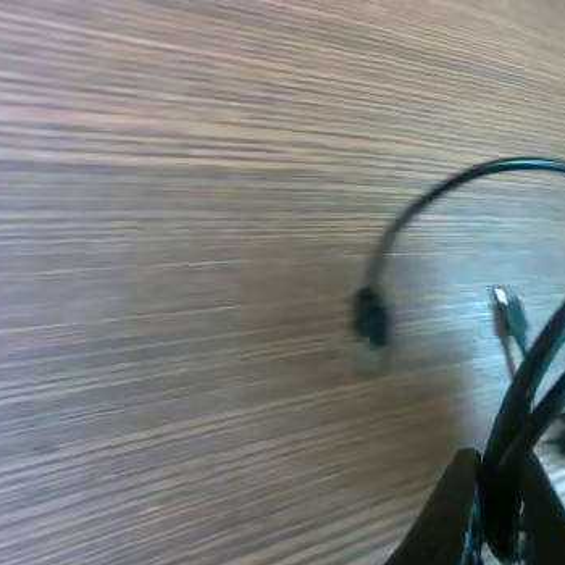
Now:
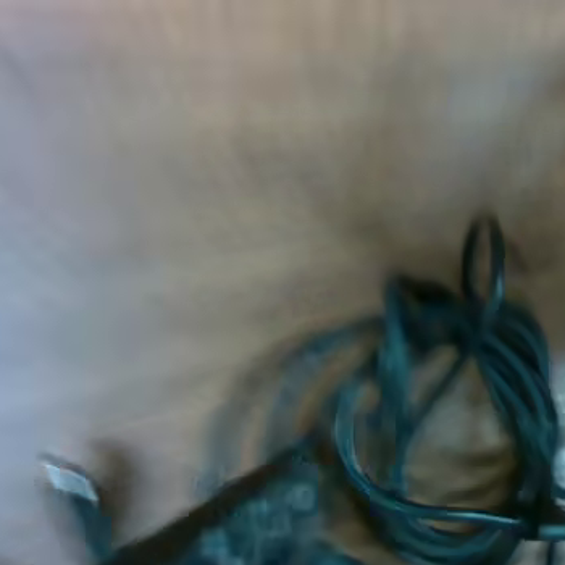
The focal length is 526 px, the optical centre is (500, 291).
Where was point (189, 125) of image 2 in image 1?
[331, 223]
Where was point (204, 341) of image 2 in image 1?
[327, 381]
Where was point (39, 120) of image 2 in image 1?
[241, 215]
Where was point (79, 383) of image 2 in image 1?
[245, 408]
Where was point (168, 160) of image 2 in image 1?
[316, 247]
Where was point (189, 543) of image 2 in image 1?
on the gripper
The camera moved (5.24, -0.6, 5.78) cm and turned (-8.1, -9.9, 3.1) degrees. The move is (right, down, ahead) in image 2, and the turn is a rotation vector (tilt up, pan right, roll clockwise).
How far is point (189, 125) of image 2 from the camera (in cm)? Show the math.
In image 1: (331, 223)
Lens distortion: small
Without the rotation = (331, 223) rotated by (8.1, 9.9, -3.1) degrees = (419, 157)
Disparity in x = 419 - 189 = 230 px
Pixels from centre = 419 - 500 = -81 px
Depth = (focal length × move right - pixels from centre × move ahead) / disparity = (526 × 5.24 - (-81) × 5.78) / 230 = (2756.24 - (-468.18)) / 230 = 3224.42 / 230 = 14.0 cm
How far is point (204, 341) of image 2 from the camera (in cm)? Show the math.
In image 1: (327, 381)
Lens distortion: small
Without the rotation = (327, 381) rotated by (8.1, 9.9, -3.1) degrees = (428, 310)
Disparity in x = 428 - 204 = 224 px
Pixels from centre = 428 - 500 = -72 px
Depth = (focal length × move right - pixels from centre × move ahead) / disparity = (526 × 5.24 - (-72) × 5.78) / 224 = (2756.24 - (-416.16)) / 224 = 3172.4 / 224 = 14.2 cm
